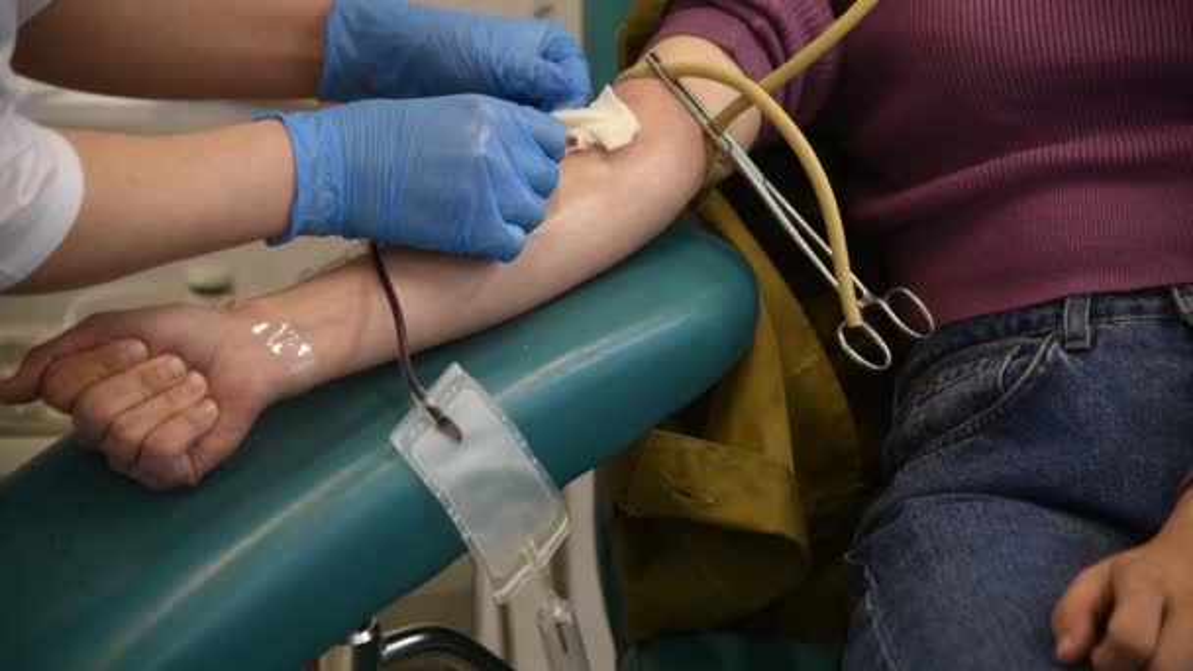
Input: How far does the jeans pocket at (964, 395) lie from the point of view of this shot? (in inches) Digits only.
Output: 42.3
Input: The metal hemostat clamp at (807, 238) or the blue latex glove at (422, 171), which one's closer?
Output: blue latex glove
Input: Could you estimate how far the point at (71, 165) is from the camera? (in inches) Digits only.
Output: 33.9
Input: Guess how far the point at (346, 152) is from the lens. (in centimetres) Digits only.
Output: 95.0
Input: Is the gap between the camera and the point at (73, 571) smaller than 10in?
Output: No.
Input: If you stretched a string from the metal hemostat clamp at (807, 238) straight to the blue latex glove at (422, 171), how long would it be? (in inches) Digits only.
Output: 11.5
